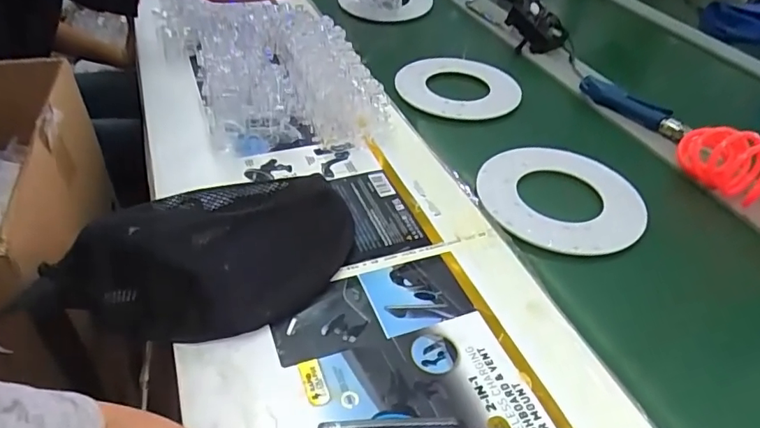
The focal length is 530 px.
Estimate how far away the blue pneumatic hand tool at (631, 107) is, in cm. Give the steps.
Edge pixels: (581, 81), (666, 119)
Physical size parallel to the image plane ≈ 14.0 cm
Size in the image = sqrt((666 - 581)^2 + (119 - 81)^2) = 93 px
Depth = focal length * physical size / size in the image = 530 * 14.0 / 93 = 79.8 cm
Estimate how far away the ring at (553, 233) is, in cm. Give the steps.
Edge pixels: (477, 172), (646, 228)
Physical size parallel to the image plane ≈ 21.0 cm
Size in the image = sqrt((646 - 477)^2 + (228 - 172)^2) = 178 px
Depth = focal length * physical size / size in the image = 530 * 21.0 / 178 = 62.5 cm
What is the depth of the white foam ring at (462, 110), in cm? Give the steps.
Edge pixels: (394, 82), (522, 95)
Physical size parallel to the image plane ≈ 20.3 cm
Size in the image = sqrt((522 - 394)^2 + (95 - 82)^2) = 129 px
Depth = focal length * physical size / size in the image = 530 * 20.3 / 129 = 83.4 cm
